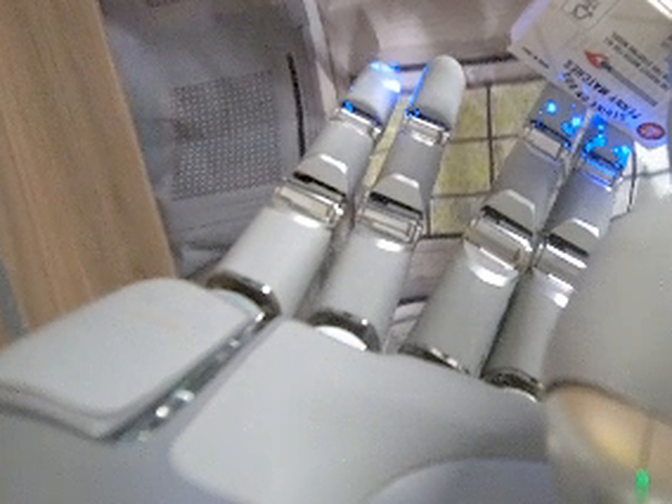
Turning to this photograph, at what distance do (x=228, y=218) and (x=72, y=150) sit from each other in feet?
0.55

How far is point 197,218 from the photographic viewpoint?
0.59 metres

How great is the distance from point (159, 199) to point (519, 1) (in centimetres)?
40.1

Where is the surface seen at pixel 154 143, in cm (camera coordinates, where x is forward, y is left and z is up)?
(58.4, 17.0, 10.2)

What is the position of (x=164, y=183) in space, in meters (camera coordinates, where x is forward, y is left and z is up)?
(0.590, 0.163, 0.065)

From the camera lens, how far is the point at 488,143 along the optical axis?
509 mm

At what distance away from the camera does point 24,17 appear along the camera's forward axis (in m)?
0.43

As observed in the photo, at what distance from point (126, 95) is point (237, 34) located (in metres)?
0.12

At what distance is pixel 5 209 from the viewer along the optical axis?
0.36 m

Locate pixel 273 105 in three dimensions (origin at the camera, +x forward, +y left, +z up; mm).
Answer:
(573, 58, 141)

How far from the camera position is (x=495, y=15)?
0.48 m

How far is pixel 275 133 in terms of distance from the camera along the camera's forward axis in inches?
22.71

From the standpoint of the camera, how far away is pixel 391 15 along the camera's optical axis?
52.0 centimetres

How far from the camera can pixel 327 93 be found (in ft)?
1.83

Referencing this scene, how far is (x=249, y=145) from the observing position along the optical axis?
1.907 feet
